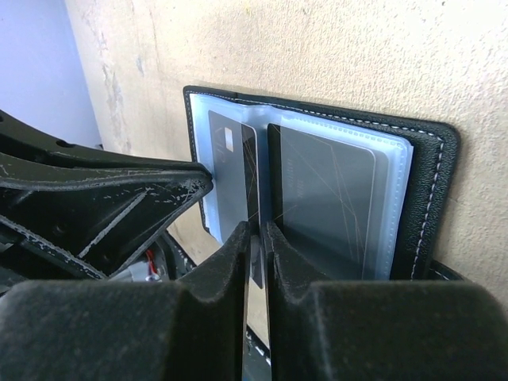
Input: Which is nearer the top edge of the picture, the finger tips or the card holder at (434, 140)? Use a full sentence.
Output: The card holder at (434, 140) is closer to the top edge than the finger tips.
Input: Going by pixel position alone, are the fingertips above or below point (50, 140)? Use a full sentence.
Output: The fingertips appear below point (50, 140) in the camera image.
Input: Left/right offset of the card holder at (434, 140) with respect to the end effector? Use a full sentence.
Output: The off-center distance of the card holder at (434, 140) from the gripper centerline is 1.8 inches right.
